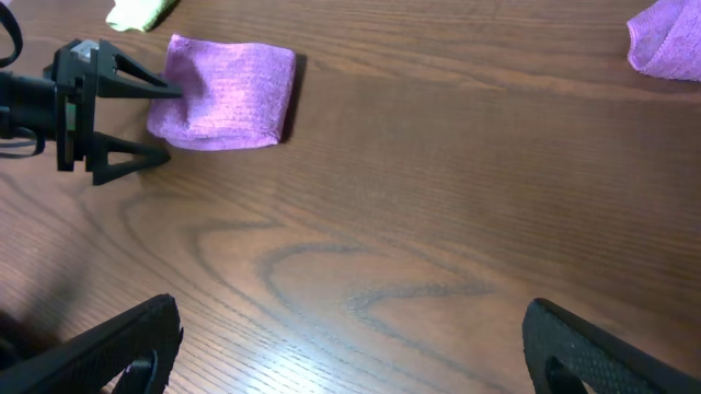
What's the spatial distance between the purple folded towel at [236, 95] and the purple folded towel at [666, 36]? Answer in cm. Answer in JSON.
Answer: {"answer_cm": 37.1}
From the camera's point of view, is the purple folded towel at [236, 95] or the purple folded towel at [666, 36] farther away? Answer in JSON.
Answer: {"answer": "purple folded towel at [236, 95]"}
